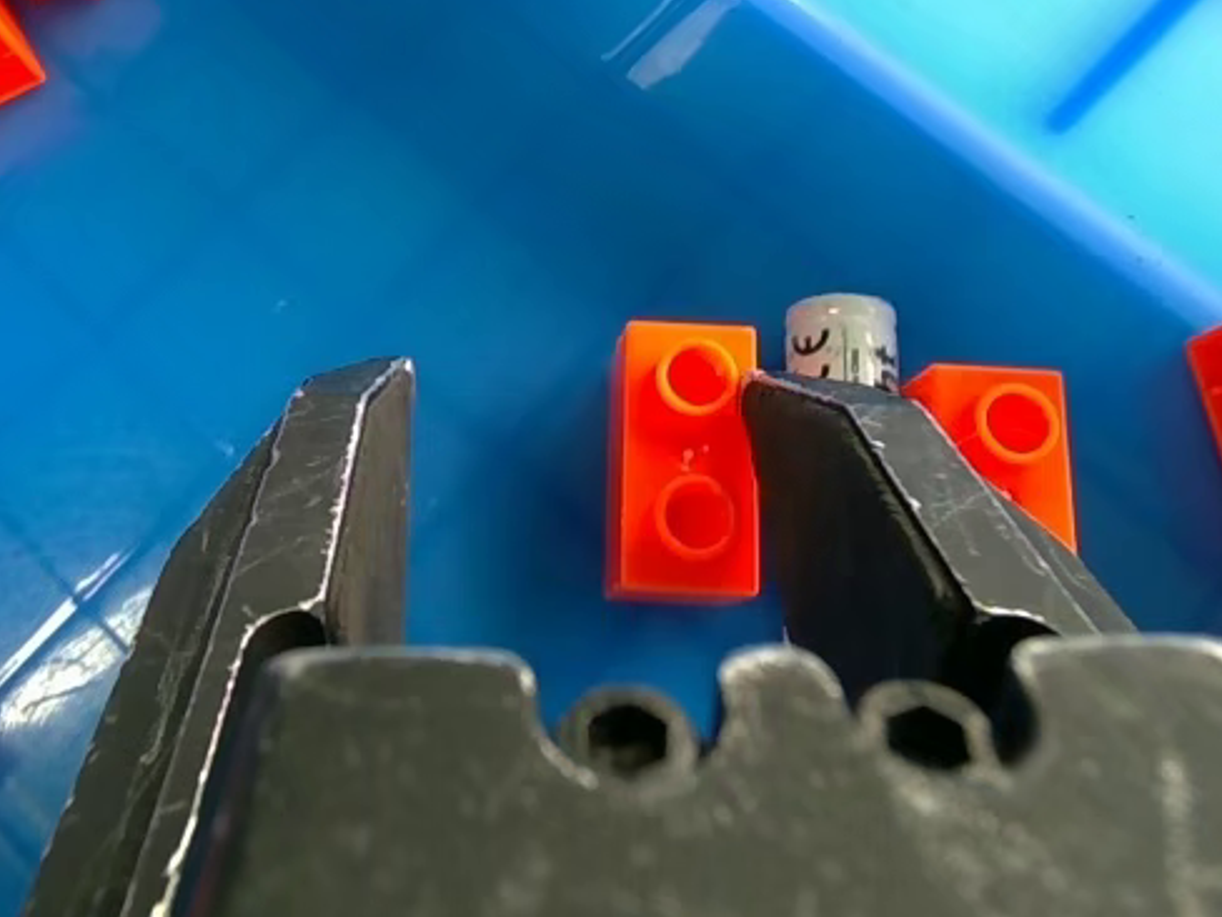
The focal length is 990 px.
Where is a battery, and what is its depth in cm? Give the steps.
Location: (840, 334)
Endpoints: (785, 331), (897, 345)
Span in pixels = √((897 − 785)² + (345 − 331)²) = 113 px
Actual span ≈ 1.4 cm
Depth = focal length × actual span ÷ span in pixels = 990 × 1.4 ÷ 113 = 12.3 cm
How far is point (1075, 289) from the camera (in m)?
0.136
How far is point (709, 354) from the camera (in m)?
0.119
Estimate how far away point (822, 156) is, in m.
0.144
